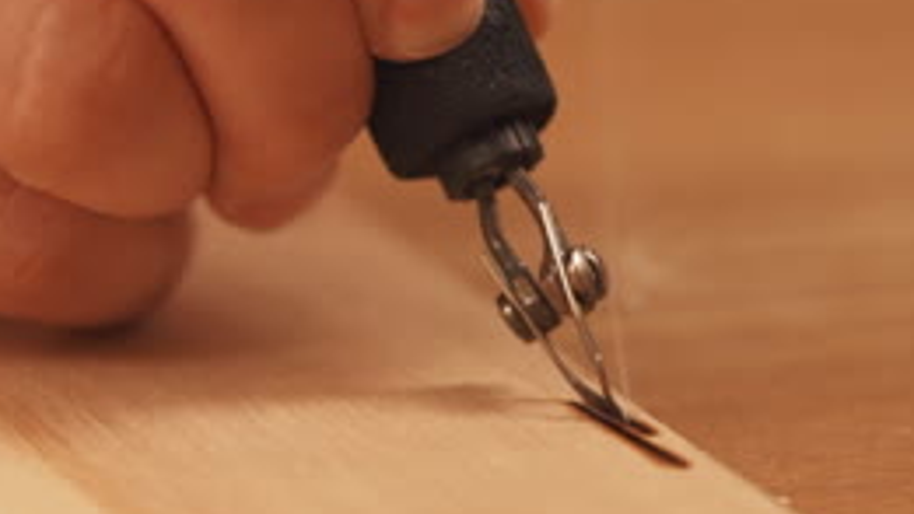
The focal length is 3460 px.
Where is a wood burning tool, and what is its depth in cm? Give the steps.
Pixel: (492, 159)
Endpoints: (446, 54), (625, 431)
Span in the image = √((625 - 446)² + (431 - 54)²) = 417 px
Physical span ≈ 4.0 cm
Distance from the camera = focal length × physical span / span in the image = 3460 × 4.0 / 417 = 33.2 cm
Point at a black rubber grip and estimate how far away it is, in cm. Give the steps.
Pixel: (464, 99)
Endpoints: (390, 169), (530, 36)
Span in the image = √((530 - 390)² + (169 - 36)²) = 193 px
Physical span ≈ 1.8 cm
Distance from the camera = focal length × physical span / span in the image = 3460 × 1.8 / 193 = 32.3 cm
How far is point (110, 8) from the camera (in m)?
0.319
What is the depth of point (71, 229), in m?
0.341
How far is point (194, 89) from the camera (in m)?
0.328
